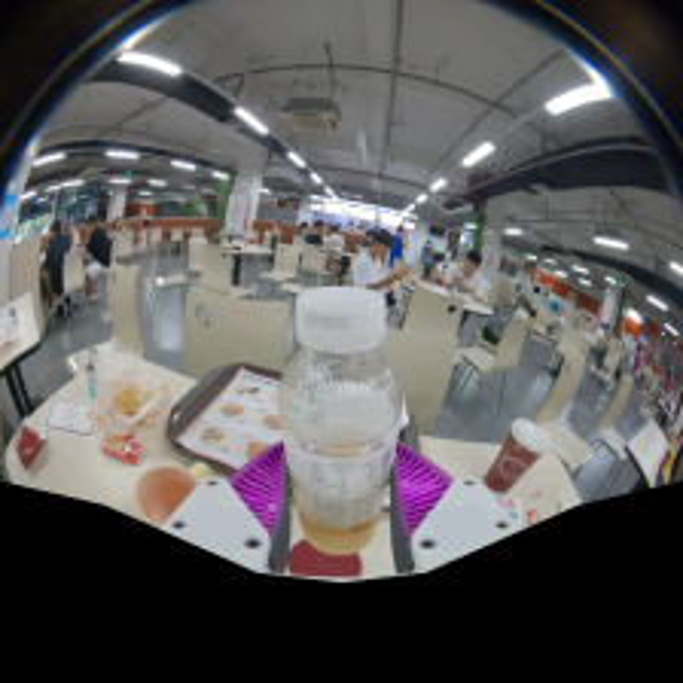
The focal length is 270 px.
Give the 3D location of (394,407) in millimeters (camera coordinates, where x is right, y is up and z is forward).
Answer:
(21, -27, 103)

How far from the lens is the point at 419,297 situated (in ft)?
5.541

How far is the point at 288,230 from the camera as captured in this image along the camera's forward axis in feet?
21.724

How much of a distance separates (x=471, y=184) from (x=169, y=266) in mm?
7621

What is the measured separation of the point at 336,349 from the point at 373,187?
831.3 cm

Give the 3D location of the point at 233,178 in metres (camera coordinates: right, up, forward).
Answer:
(-3.011, 4.496, 5.918)

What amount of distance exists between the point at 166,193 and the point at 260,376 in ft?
28.805

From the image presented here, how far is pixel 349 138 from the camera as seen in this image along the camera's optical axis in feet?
15.232

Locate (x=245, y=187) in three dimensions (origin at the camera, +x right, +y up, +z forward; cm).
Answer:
(-258.5, 410.4, 594.8)

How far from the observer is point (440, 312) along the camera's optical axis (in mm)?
1629

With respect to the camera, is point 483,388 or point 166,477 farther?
point 483,388

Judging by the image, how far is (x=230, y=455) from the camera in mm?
361

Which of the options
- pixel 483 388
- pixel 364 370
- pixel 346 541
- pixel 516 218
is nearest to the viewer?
pixel 364 370

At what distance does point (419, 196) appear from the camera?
6.866 meters

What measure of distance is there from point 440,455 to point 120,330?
1.481 m

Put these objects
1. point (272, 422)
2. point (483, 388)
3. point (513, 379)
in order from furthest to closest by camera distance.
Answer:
1. point (513, 379)
2. point (483, 388)
3. point (272, 422)

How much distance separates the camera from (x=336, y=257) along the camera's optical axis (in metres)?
4.715

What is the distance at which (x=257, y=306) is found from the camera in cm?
73.3

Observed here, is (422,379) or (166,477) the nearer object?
(166,477)

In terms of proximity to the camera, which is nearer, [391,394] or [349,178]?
[391,394]

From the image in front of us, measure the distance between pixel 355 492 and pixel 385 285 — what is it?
2.336 meters

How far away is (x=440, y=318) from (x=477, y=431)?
1.098 metres

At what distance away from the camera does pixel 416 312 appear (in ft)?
5.616
